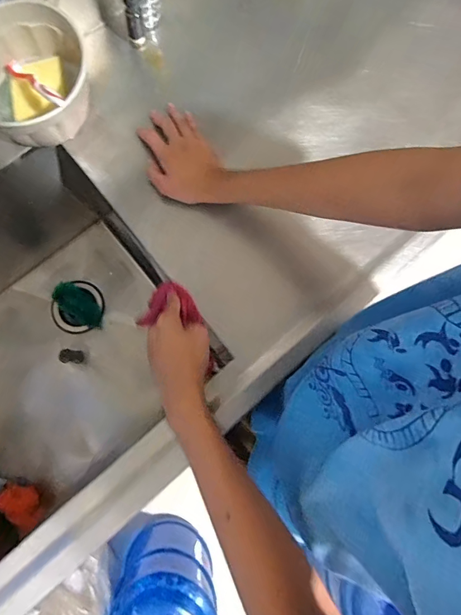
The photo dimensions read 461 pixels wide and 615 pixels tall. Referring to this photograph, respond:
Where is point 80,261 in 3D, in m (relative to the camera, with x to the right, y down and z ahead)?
(-0.358, -0.112, 0.835)

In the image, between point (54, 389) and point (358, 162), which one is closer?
point (358, 162)

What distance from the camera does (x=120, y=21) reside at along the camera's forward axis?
20.97 inches

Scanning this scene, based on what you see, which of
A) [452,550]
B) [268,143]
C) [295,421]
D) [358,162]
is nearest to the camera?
[452,550]

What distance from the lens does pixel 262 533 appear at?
1.226 ft

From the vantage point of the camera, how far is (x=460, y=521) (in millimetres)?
224

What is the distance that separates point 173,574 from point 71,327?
0.61m

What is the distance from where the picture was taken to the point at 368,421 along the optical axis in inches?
14.26

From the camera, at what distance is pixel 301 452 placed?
1.372ft

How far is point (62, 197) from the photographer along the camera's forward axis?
74.9 cm

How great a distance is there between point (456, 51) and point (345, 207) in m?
0.46

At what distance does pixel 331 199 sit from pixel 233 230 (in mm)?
189

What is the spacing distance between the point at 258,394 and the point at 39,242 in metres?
0.62

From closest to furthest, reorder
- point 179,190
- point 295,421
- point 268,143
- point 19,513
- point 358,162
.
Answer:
point 358,162, point 295,421, point 179,190, point 268,143, point 19,513

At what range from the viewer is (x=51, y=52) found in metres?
0.48

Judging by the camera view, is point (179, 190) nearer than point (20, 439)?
Yes

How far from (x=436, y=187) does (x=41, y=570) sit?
56.8 cm

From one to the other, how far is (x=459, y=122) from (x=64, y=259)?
0.80 meters

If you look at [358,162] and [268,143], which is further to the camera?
[268,143]

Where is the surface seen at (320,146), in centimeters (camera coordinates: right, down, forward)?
(13.1, -24.7, 56.2)

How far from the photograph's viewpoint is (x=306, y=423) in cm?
41.6

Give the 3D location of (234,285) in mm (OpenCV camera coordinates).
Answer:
(0, -38, 568)

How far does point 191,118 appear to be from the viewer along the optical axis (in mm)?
528
